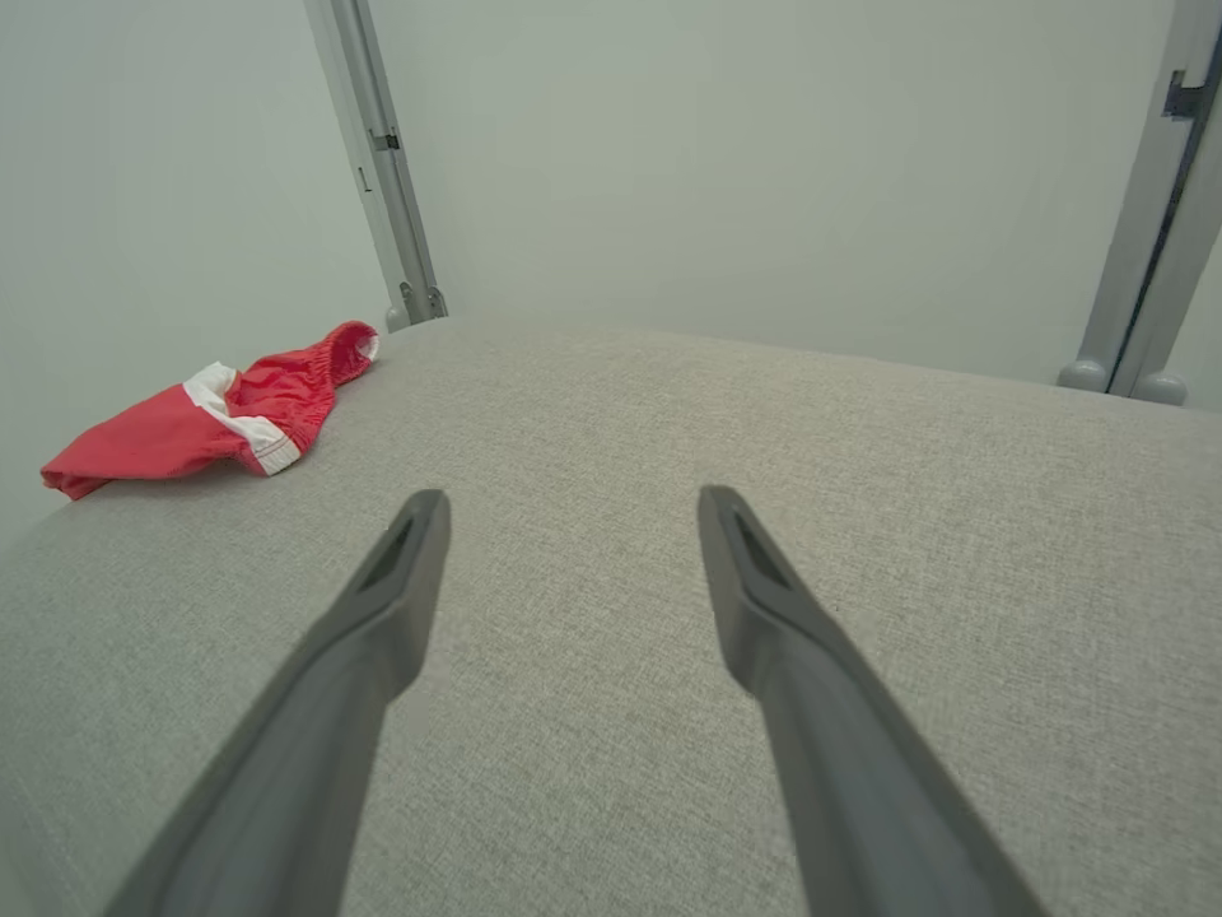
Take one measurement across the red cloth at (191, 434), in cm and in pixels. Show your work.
True size: about 21.7 cm
Opposite edges: (44, 480), (332, 391)
Size in the image = sqrt((332 - 44)^2 + (480 - 391)^2) = 301 px
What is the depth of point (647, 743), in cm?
21.2
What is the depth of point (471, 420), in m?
0.41
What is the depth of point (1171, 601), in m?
0.22
